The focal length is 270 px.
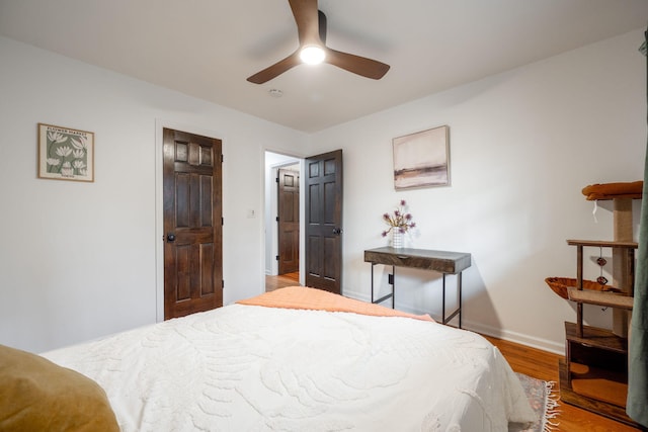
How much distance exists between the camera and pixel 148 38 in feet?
6.55

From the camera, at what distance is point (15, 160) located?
202 cm

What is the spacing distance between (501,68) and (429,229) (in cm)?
163

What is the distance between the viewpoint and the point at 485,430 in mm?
856

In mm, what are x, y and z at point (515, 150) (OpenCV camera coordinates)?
(1735, -595, 2410)

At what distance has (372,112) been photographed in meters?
3.42

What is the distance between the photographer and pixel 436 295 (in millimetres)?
2904

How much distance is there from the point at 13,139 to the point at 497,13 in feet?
11.7

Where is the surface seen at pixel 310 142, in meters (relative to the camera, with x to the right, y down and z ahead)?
(-0.22, -1.18, 4.27)

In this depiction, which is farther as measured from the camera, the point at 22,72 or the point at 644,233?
the point at 22,72

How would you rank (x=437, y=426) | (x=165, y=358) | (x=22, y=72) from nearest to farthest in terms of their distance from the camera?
(x=437, y=426) → (x=165, y=358) → (x=22, y=72)

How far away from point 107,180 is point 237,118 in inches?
61.5

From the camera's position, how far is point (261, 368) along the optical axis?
3.23 feet

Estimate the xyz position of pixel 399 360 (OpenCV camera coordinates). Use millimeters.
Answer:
(292, 561, 1033)

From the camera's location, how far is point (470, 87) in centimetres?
267

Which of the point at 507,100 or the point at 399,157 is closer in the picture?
the point at 507,100

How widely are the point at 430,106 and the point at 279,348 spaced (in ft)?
9.42

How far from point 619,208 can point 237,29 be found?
293 cm

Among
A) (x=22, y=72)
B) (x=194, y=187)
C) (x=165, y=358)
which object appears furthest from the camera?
(x=194, y=187)

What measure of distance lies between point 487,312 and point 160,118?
3790 millimetres

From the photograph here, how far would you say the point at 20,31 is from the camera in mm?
1924

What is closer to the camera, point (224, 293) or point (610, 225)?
point (610, 225)

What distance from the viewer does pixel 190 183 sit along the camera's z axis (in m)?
2.93
